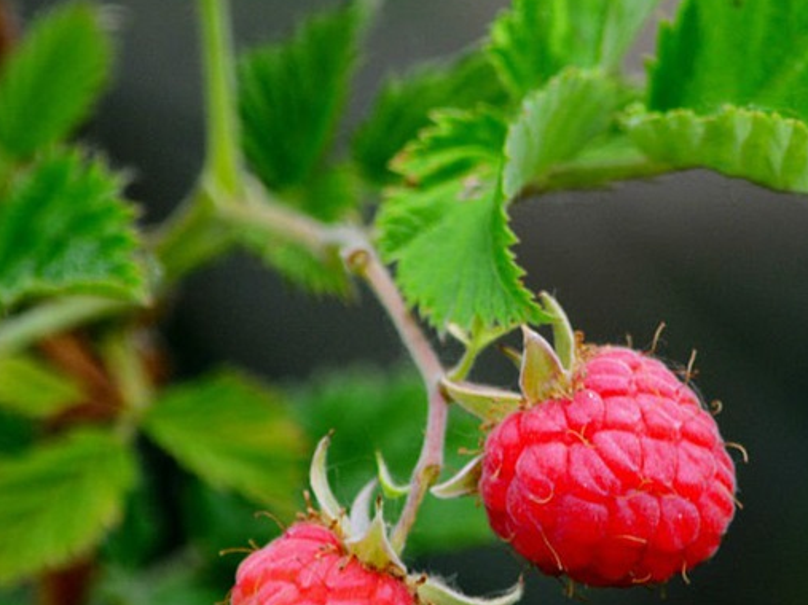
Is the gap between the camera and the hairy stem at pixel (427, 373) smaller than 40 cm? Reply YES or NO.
YES
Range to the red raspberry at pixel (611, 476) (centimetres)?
roughly 15.1 cm
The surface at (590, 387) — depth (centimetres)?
roughly 15.6 cm
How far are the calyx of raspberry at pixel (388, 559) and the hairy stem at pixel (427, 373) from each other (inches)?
roughly 0.5 in
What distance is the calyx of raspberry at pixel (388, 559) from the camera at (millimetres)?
roughly 158 mm
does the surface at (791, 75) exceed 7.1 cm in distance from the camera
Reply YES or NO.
YES
